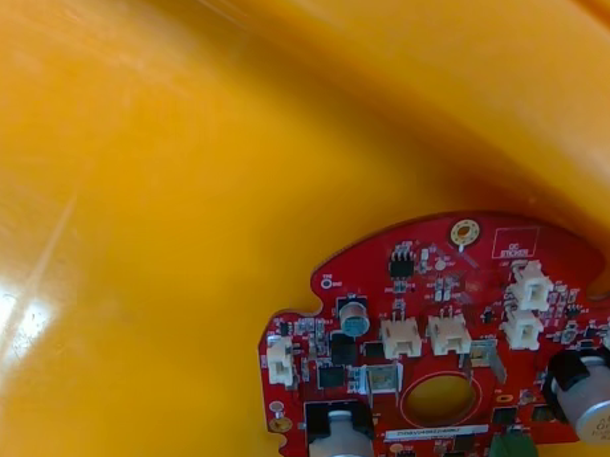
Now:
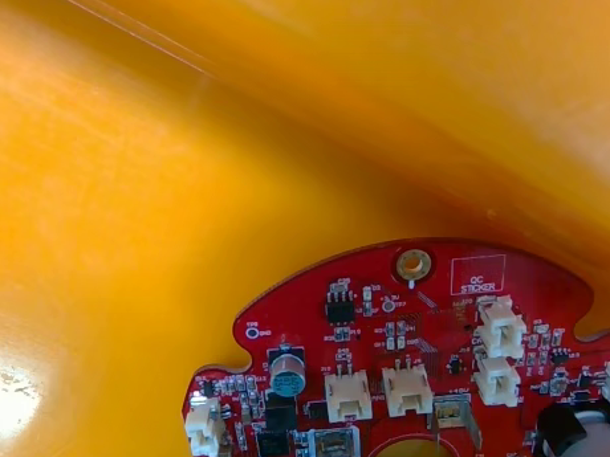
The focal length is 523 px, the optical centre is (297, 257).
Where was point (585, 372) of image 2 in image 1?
[591, 325]
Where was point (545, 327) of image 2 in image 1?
[564, 287]
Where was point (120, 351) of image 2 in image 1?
[202, 288]
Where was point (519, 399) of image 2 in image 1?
[538, 344]
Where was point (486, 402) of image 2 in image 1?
[512, 346]
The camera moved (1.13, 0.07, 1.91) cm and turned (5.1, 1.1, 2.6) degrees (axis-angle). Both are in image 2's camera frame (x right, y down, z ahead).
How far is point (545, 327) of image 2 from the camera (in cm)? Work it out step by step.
Same point in image 1: (564, 287)
Lens distortion: small
With the camera's turn undone = (564, 287) rotated by (-5.1, -1.1, -2.6) degrees = (556, 322)
Disparity in x = 556 - 545 = 11 px
Pixels from centre = 556 - 297 = 259 px
Depth = (focal length * move right - pixels from centre * move ahead) / disparity = (523 * 1.13 - 259 * 1.91) / 11 = (590.99 - 494.69) / 11 = 96.3 / 11 = 8.8 cm
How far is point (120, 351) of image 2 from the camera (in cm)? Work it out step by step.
Same point in image 1: (202, 288)
Lens distortion: small
With the camera's turn undone = (202, 288) rotated by (-5.1, -1.1, -2.6) degrees = (193, 340)
Disparity in x = 193 - 120 = 73 px
Pixels from centre = 193 - 297 = -104 px
Depth = (focal length * move right - pixels from centre * move ahead) / disparity = (523 * 1.13 - (-104) * 1.91) / 73 = (590.99 - (-198.64)) / 73 = 789.63 / 73 = 10.8 cm
